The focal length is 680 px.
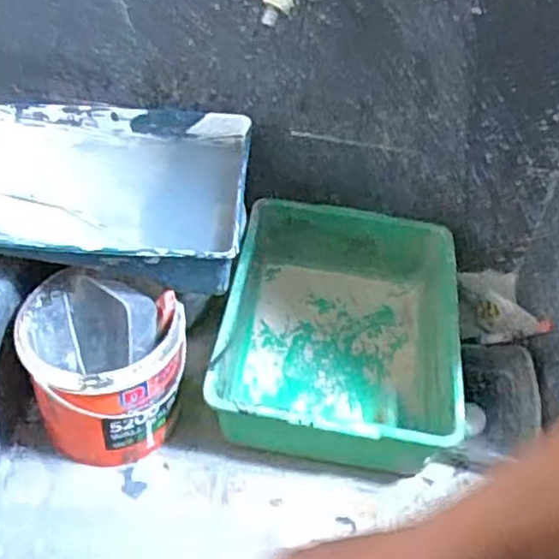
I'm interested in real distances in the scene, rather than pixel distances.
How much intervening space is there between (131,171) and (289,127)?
24.2 centimetres

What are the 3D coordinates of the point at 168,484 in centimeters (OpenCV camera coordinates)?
(-13.7, 25.0, 85.0)

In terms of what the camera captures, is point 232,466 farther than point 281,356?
No

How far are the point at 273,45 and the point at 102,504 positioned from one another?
0.620m

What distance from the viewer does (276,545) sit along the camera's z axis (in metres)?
0.813

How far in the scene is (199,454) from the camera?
2.885 feet

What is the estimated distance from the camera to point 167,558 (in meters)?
0.795

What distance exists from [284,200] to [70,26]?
39.4 centimetres

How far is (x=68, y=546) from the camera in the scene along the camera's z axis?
31.03 inches

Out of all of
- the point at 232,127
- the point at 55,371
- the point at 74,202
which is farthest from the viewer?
the point at 232,127

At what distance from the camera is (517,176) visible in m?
1.002

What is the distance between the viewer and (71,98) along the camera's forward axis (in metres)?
0.998

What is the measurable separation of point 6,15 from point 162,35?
229 millimetres

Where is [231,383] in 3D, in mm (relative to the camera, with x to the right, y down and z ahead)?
(-65, 141, 934)

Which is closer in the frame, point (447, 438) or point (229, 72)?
point (447, 438)

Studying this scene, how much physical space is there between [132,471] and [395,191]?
1.795 feet

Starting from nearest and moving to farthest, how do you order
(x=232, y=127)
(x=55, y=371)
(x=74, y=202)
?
(x=55, y=371)
(x=74, y=202)
(x=232, y=127)

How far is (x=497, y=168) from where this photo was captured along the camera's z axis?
99.7cm

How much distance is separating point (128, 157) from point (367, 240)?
1.274 ft

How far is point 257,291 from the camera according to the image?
107.8 centimetres

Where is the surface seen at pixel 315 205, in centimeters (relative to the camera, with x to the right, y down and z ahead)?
(5.6, -11.6, 104.9)

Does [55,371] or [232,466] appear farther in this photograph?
[232,466]

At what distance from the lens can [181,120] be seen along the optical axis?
93.5cm
